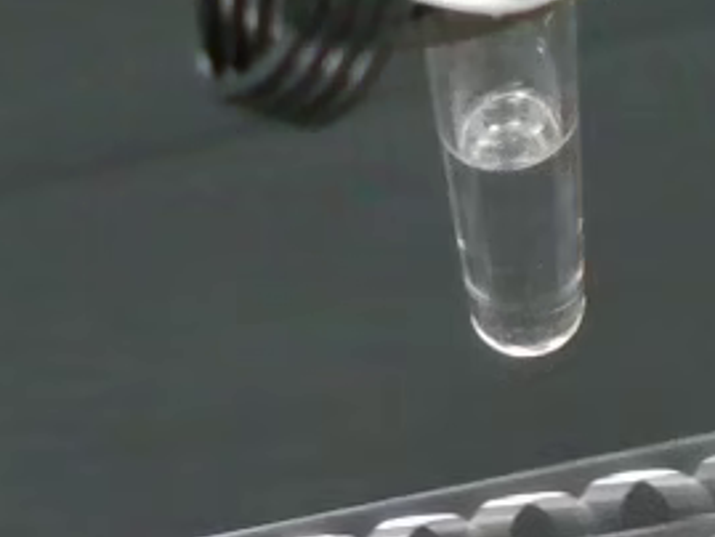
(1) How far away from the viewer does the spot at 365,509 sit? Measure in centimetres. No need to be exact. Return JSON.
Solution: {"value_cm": 43}
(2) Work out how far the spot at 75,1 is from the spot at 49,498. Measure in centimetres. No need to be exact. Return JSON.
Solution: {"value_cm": 21}
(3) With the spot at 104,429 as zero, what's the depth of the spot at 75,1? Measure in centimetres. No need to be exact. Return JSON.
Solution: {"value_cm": 12}
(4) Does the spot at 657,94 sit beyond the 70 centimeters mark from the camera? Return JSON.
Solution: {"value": false}
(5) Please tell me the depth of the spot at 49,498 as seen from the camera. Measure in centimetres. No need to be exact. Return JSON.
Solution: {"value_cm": 46}
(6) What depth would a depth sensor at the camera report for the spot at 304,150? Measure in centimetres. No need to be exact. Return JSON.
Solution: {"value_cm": 52}
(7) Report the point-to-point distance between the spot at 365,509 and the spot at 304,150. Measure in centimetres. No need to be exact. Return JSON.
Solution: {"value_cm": 14}
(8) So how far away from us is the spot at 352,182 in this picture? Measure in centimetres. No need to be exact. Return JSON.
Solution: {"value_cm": 51}
